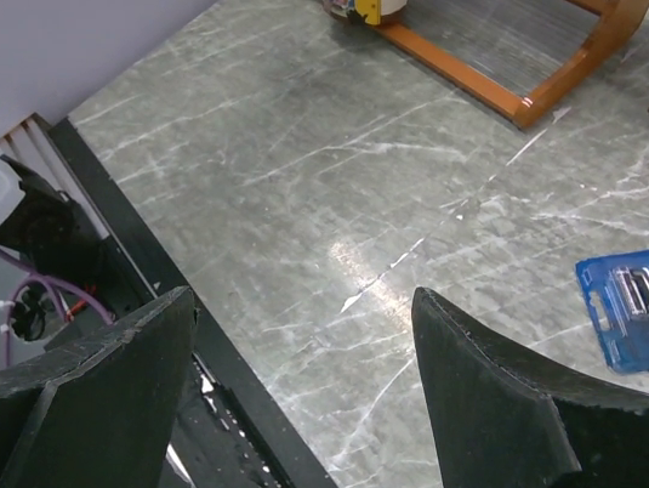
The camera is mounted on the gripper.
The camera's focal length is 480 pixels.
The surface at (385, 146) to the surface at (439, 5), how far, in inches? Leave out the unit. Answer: 8.9
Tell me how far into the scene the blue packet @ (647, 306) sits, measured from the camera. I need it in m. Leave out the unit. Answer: 0.401
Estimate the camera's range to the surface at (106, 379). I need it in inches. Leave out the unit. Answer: 3.5
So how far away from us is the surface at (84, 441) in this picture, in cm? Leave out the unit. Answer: 8.1
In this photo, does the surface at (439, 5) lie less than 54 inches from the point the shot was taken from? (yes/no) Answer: yes
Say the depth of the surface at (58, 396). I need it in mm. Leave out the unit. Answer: 73
